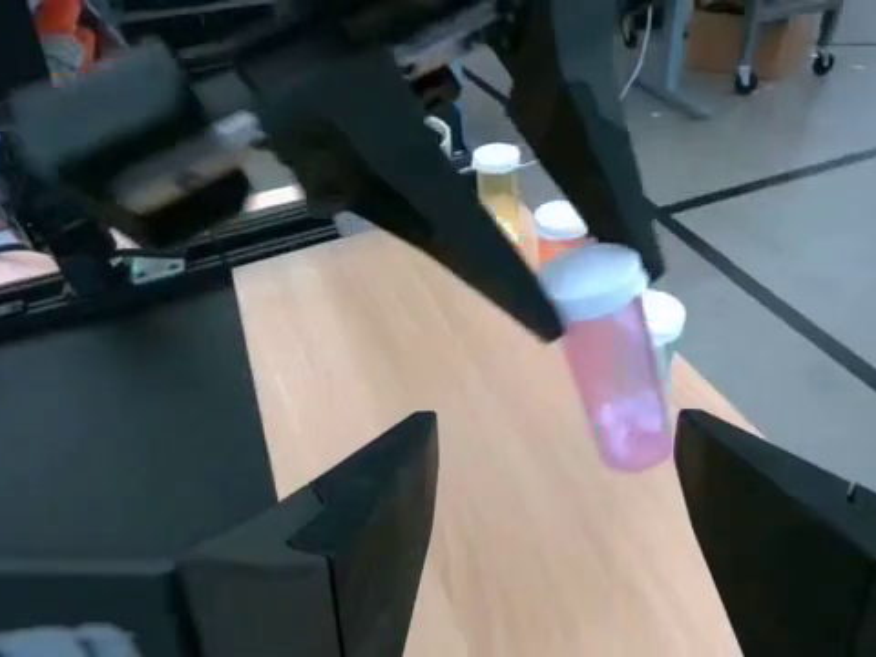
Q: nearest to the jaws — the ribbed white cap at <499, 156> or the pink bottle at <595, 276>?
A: The pink bottle.
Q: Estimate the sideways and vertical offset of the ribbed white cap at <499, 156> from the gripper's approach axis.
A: 0.011 m left / 0.031 m up.
